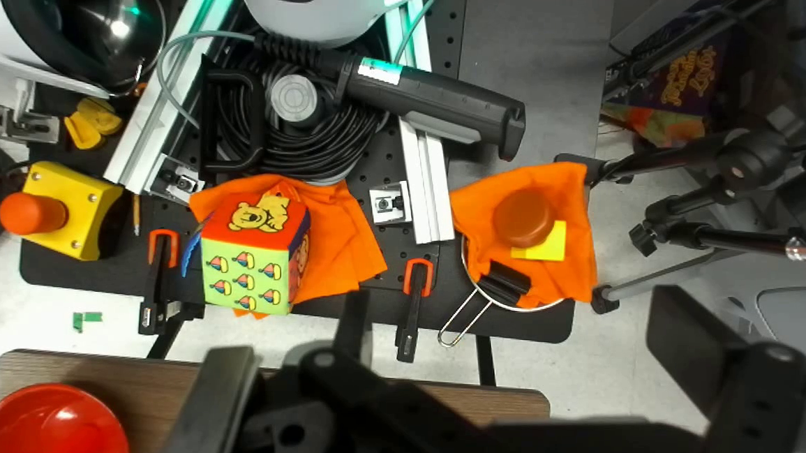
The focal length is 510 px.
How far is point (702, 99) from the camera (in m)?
1.056
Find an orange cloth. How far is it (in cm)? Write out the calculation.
Location: (564, 280)
Opposite edges: (516, 169), (531, 307)
Size in pixels = √((531 − 516)² + (307 − 169)²) = 139 px
True size ≈ 14.7 cm
Depth = focal length × true size / size in pixels = 510 × 14.7 / 139 = 53.9 cm
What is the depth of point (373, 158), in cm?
53.4
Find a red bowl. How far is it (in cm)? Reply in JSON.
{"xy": [28, 428], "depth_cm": 56.0}
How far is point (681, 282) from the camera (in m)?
1.224
